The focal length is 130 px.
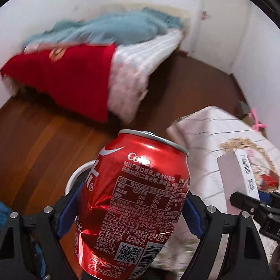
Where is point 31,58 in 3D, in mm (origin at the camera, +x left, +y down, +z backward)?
(812, -651, -610)

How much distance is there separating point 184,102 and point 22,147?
142.9 centimetres

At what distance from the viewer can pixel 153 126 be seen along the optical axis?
93.4 centimetres

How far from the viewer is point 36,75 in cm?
67.6

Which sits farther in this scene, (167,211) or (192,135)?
(192,135)

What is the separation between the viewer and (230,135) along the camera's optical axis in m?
0.388

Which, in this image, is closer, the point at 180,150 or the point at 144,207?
the point at 144,207

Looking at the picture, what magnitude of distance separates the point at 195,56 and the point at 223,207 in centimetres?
259.4

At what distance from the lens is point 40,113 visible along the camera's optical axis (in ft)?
2.974

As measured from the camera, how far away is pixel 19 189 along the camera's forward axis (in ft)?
1.789

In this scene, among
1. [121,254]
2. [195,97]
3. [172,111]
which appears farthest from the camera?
[195,97]

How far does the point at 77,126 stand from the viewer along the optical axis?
868mm

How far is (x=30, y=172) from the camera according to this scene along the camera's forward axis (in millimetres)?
629

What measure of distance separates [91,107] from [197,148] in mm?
630

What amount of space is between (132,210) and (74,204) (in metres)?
0.045

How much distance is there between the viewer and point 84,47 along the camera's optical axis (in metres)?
0.541

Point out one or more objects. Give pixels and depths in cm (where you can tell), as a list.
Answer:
- box (236,170)
- dented red cola can (134,200): 7.1 cm
- red blanket (68,79): 64.3 cm

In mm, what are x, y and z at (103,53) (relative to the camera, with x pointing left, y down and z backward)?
(169, -420, -523)
